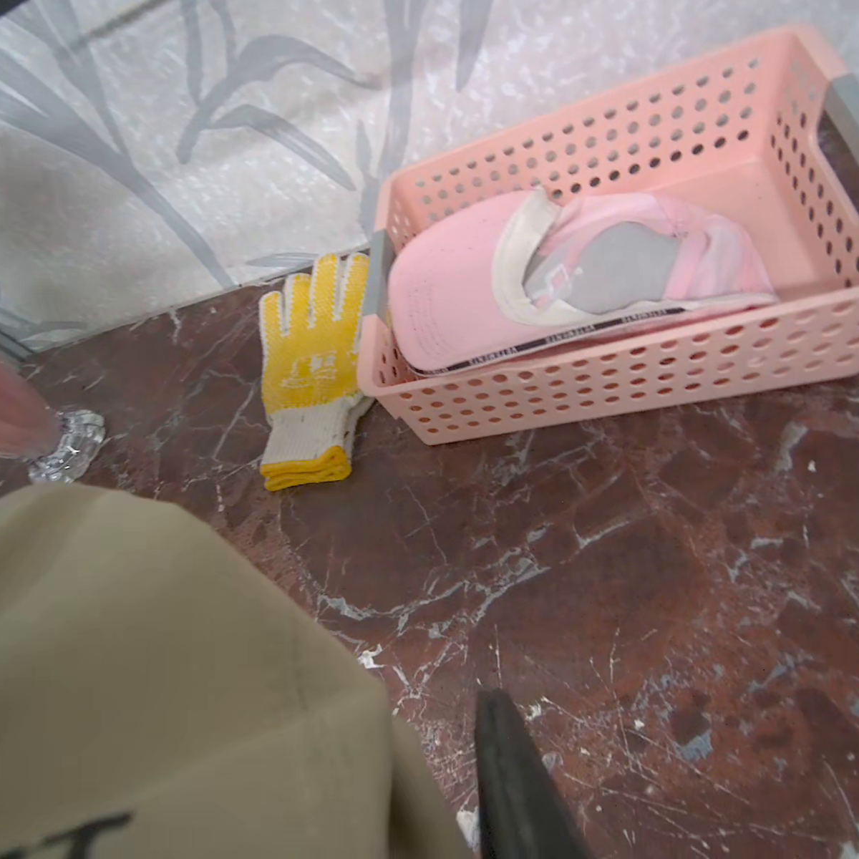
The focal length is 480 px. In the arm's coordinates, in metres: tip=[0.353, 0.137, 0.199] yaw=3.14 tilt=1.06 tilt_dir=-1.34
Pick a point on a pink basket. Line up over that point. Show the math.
Pink basket: pixel (709, 129)
Where the gripper would land: (575, 734)
Error right in the image ≈ 0.153 m
Error up in the image ≈ 0.357 m
Image right, in the arm's axes = (cos(yaw), sin(yaw)) = (cos(3.14), sin(3.14)) = (-1.000, 0.002)
Image up, in the arm's axes = (-sin(yaw), cos(yaw)) = (-0.002, -1.000)
Move = error right · image right + error up · image up = 0.153 · (-1.000, 0.002) + 0.357 · (-0.002, -1.000) = (-0.154, -0.357) m
Goal = tip + move = (0.353, 0.137) + (-0.154, -0.357) = (0.199, -0.220) m
Distance to move = √((-0.154)² + (-0.357)²) = 0.389 m
Lined up before moving (within 0.02 m)? 0.389 ≥ 0.02, so no
